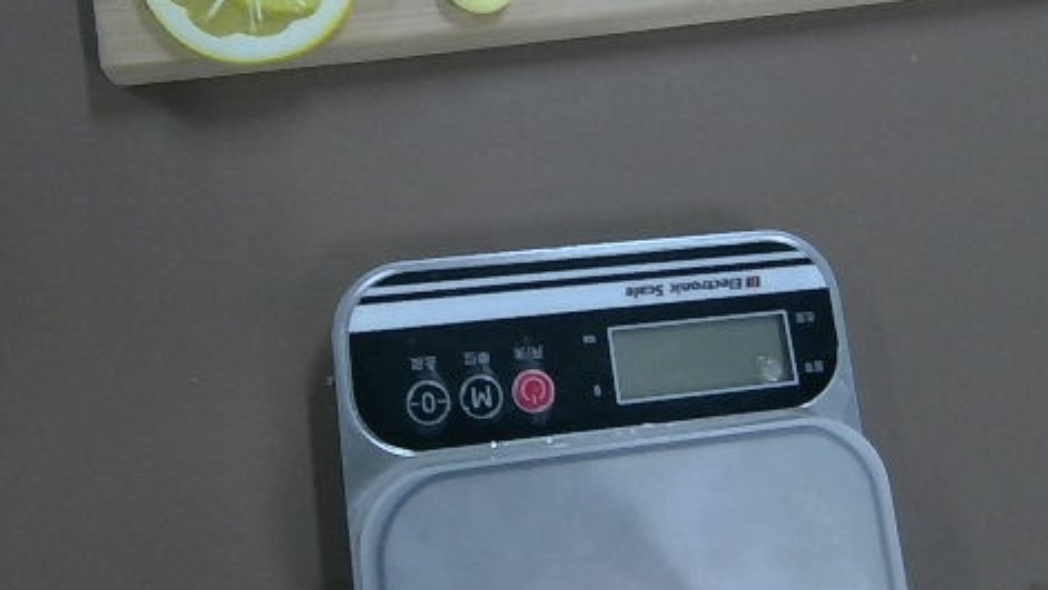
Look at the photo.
(1) If the camera image were flipped horizontally, on which side of the LCD display would the red button at pixel (x=532, y=395) appear, left or right?
Solution: right
(2) After rotating the photo 90 degrees clockwise, is the LCD display lower or higher than the red button at pixel (x=532, y=395)?
Solution: lower
